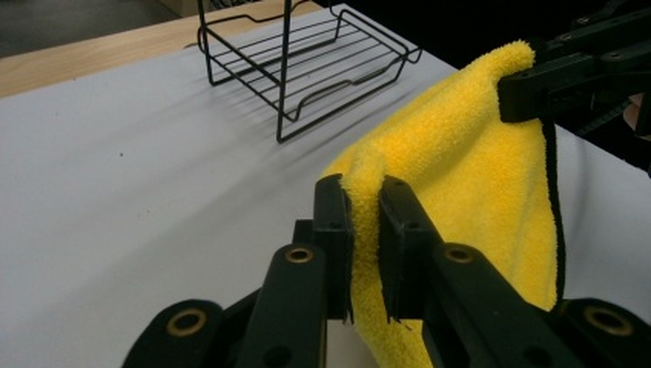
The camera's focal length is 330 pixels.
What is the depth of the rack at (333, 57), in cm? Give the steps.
Real size ≈ 24.3 cm
Edges: (208, 71), (401, 71)
Size in the image = 401 − 208 = 193 px
Depth = focal length × real size ÷ size in the image = 330 × 24.3 ÷ 193 = 41.5 cm
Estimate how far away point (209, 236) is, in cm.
23.9
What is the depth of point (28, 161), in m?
0.25
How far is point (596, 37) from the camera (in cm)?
16.1
